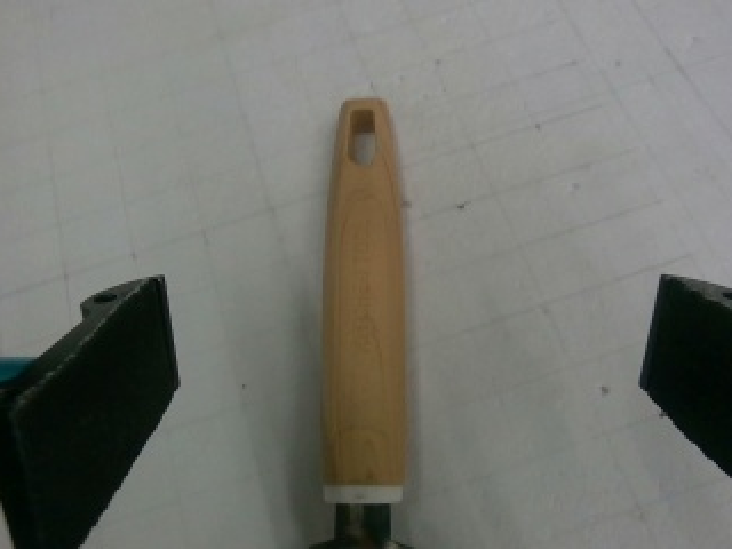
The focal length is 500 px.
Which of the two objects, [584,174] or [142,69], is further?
[142,69]

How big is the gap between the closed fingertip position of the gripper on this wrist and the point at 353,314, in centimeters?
2.3

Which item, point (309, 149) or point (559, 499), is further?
point (309, 149)

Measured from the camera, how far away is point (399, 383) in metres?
0.129

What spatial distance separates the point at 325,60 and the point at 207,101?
0.046 m

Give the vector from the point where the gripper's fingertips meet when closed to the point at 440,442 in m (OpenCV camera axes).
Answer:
(0.015, 0.041, 0.027)

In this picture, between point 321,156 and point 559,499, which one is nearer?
point 559,499

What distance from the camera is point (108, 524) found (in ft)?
0.446

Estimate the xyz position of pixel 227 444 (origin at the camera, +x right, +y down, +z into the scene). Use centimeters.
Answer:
(-4.0, 4.9, 14.2)

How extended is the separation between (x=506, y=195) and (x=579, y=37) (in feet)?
0.231

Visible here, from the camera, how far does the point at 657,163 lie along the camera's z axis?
163mm

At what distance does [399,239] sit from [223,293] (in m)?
0.058

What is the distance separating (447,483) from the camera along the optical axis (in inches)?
5.35

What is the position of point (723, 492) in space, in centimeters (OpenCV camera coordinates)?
(9.4, 5.8, 13.3)

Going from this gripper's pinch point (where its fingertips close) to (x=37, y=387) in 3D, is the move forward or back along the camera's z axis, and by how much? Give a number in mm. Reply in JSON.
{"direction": "back", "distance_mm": 53}

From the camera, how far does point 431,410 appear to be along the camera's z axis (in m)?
0.142

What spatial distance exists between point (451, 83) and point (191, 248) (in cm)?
10.7

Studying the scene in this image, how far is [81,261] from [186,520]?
0.290 feet

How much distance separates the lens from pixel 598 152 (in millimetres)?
166

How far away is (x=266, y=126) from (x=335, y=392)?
99mm

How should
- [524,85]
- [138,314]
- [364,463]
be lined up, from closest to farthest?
[138,314], [364,463], [524,85]

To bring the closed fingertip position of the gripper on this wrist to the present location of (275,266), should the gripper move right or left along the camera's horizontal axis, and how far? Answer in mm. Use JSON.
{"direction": "left", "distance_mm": 35}

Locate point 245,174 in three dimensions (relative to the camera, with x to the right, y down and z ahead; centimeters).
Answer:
(-4.1, -3.4, 16.8)

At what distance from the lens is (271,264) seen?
0.158 m

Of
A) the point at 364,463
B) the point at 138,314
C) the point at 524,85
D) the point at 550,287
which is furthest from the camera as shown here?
the point at 524,85

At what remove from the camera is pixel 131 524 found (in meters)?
0.136

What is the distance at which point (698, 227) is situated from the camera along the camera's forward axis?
0.156 meters
